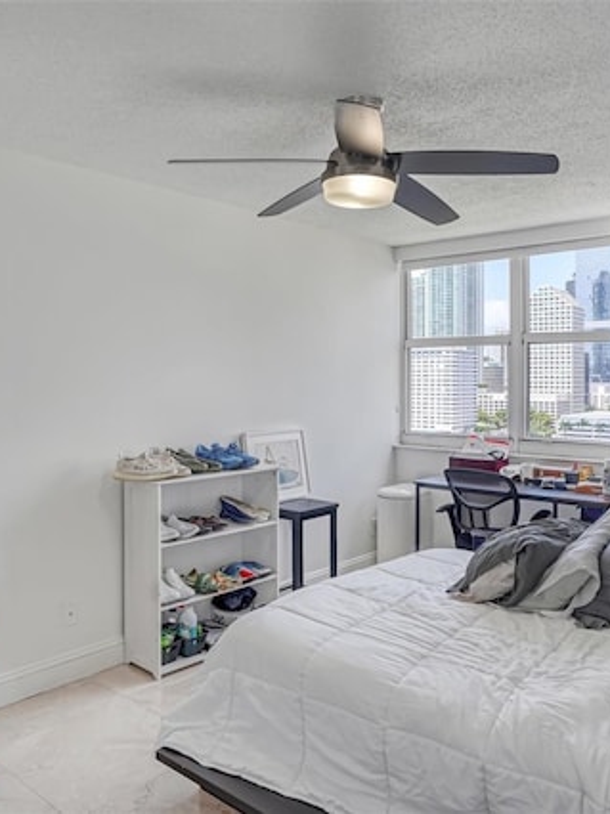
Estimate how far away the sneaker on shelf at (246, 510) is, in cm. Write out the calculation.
Opposite edges: (219, 501), (270, 518)
Physical span parallel to the image plane ≈ 30.9 cm
Span in the image = √((270 - 219)² + (518 - 501)²) = 54 px
Focal length ≈ 670 px
Distance from the camera = focal length × physical span / span in the image = 670 × 30.9 / 54 = 383.4 cm
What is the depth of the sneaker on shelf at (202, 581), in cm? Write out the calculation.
Opposite edges: (180, 577), (217, 577)
Physical span parallel to the image plane ≈ 19.7 cm
Span in the image = 217 - 180 = 37 px
Distance from the camera = focal length × physical span / span in the image = 670 × 19.7 / 37 = 356.7 cm
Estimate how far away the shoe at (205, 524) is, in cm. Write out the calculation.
Opposite edges: (177, 516), (228, 526)
Physical span parallel to the image plane ≈ 28.4 cm
Span in the image = √((228 - 177)² + (526 - 516)²) = 52 px
Distance from the camera = focal length × physical span / span in the image = 670 × 28.4 / 52 = 365.9 cm
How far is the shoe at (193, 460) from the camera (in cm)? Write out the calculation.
Opposite edges: (165, 449), (218, 471)
Physical span parallel to the image plane ≈ 30.5 cm
Span in the image = √((218 - 165)² + (471 - 449)²) = 57 px
Distance from the camera = focal length × physical span / span in the image = 670 × 30.5 / 57 = 358.5 cm
